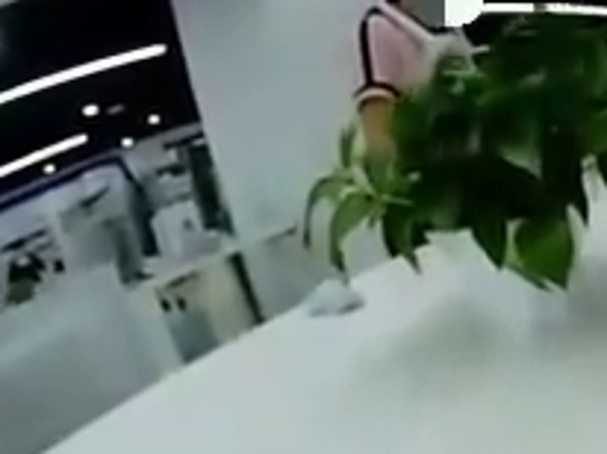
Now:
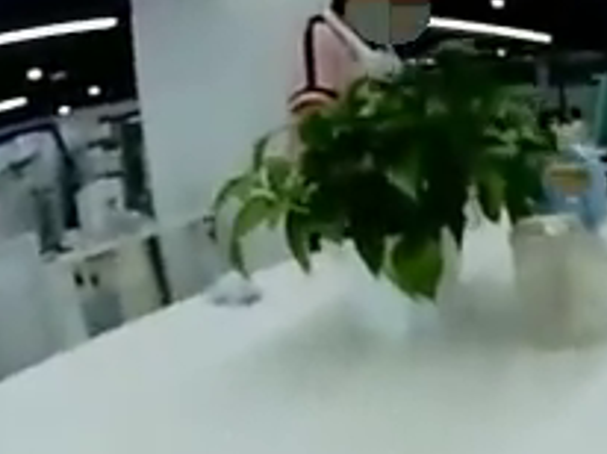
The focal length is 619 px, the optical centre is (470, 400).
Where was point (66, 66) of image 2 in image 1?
[122, 98]
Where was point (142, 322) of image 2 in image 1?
[237, 344]
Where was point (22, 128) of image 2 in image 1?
[87, 164]
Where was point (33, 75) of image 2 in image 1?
[90, 111]
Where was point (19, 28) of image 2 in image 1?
[67, 67]
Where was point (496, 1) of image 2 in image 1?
out of view
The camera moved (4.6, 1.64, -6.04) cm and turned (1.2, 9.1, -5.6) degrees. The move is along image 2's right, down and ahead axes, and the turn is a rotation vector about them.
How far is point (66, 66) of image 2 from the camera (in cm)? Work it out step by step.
In image 1: (122, 98)
Lens distortion: too large to triangulate
Estimated depth ~ 357.5 cm
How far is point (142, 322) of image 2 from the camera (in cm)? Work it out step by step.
In image 1: (237, 344)
Lens distortion: too large to triangulate
Estimated depth ~ 97.2 cm
